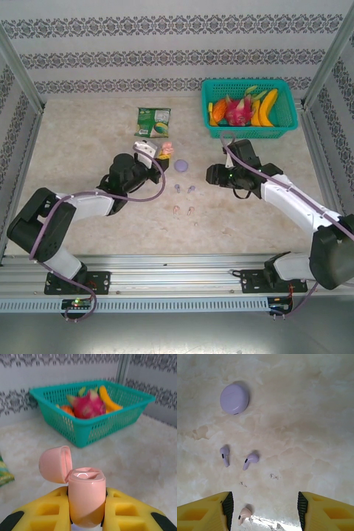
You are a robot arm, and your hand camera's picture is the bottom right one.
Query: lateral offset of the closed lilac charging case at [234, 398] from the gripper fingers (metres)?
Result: To be in line with the closed lilac charging case at [234, 398], the fingertips should slide 0.046 m left.
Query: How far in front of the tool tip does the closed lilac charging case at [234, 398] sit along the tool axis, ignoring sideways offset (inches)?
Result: Counting only the direction the gripper points, the closed lilac charging case at [234, 398] is ahead of the jaw tips by 6.3 in.
